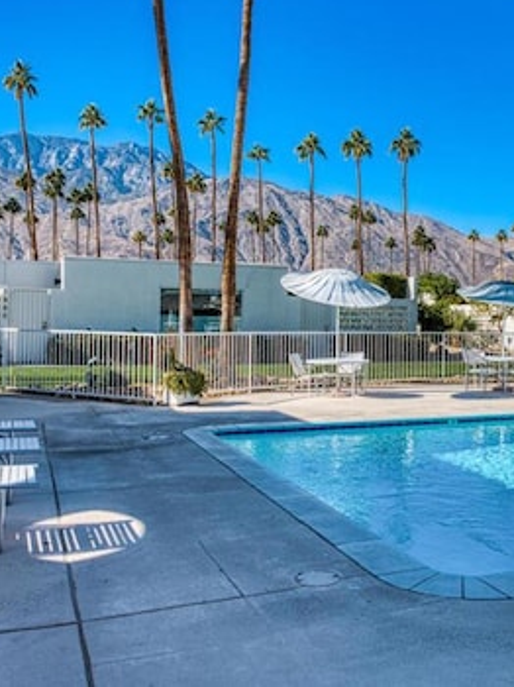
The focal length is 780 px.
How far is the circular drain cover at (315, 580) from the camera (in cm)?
419.9
